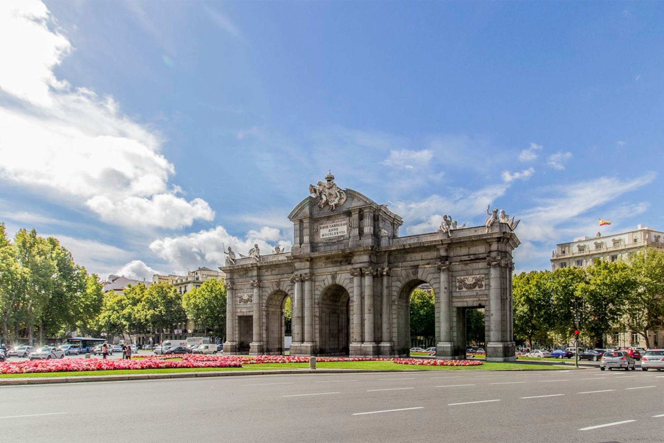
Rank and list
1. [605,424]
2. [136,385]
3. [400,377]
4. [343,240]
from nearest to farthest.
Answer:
[605,424] → [136,385] → [400,377] → [343,240]

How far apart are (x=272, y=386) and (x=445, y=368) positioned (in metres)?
18.9

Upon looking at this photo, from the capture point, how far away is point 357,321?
5134 centimetres

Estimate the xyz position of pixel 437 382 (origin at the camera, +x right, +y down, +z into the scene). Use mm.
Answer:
(4768, 7249, 25078)

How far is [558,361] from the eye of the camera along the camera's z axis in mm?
57281

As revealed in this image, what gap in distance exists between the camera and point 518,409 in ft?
49.9

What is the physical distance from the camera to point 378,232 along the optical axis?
52.2 metres

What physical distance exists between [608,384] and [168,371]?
22.2 m

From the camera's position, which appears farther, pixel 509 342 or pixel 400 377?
pixel 509 342

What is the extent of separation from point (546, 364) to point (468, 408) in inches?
1395

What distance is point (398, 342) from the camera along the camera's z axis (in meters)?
50.7

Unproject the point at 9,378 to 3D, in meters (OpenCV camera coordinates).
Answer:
(-14.55, 7.08, 25.16)

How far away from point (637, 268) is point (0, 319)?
278 ft

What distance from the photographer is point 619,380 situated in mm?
28609

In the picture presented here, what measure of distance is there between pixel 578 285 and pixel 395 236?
2979 cm

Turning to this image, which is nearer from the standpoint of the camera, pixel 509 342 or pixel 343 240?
pixel 509 342

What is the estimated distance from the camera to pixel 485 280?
45688mm

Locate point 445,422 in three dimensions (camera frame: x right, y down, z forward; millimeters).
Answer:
(2649, 4693, 13000)

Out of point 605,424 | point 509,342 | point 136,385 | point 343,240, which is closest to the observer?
point 605,424

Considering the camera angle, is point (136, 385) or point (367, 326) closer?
point (136, 385)

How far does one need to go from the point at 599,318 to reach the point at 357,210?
3660 centimetres

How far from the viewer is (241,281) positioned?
206ft

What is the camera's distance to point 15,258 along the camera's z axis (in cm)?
7200
